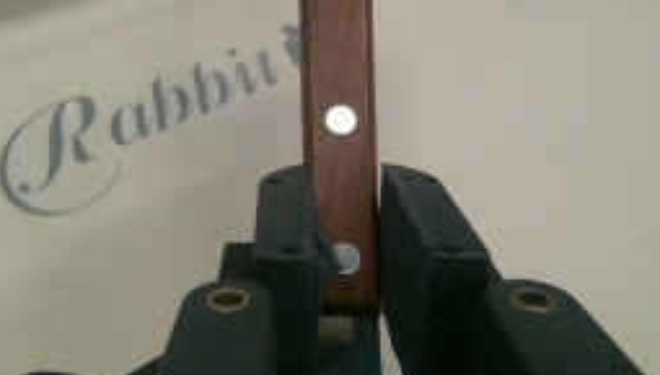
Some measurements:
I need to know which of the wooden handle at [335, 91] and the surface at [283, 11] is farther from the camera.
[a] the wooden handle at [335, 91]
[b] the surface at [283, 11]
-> b
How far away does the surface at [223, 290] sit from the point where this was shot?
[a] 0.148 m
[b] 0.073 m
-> b
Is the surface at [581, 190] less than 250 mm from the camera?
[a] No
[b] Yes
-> b
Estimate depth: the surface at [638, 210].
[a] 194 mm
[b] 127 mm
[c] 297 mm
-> a
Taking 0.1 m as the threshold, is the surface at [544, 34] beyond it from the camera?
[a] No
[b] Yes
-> b
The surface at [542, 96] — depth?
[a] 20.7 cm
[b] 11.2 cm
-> a
